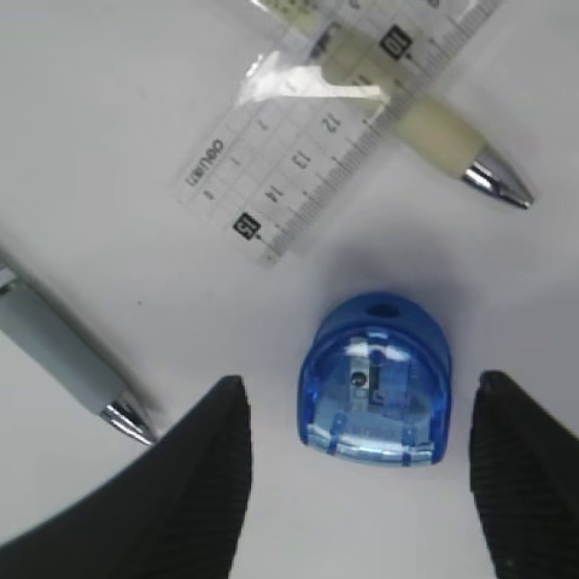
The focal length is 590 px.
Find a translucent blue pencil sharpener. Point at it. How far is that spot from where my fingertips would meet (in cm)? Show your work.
Where the fingertips would meet: at (355, 390), depth ≈ 12.1 cm
Translucent blue pencil sharpener: at (374, 389), depth ≈ 13.7 cm
Forward = object depth - fingertip depth = 13.7 - 12.1 = 1.6 cm
Right of the fingertips ≈ 0.4 cm
Down from the fingertips ≈ 0.3 cm
Total distance = sqrt(forward^2 + right^2 + down^2) = sqrt(1.6^2 + 0.4^2 + 0.3^2) = 1.7 cm
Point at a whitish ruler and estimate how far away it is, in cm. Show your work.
Location: (291, 144)
Opposite edges: (274, 45), (381, 137)
Apparent span = sqrt((381 - 274)^2 + (137 - 45)^2) = 141 px
True span ≈ 2.8 cm
Depth = focal length * true span / apparent span = 590 * 2.8 / 141 = 11.7 cm
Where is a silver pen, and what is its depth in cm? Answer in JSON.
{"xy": [12, 304], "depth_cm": 15.2}
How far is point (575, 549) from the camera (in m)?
0.07
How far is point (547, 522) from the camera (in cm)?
7.9
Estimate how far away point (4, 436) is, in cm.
18.1
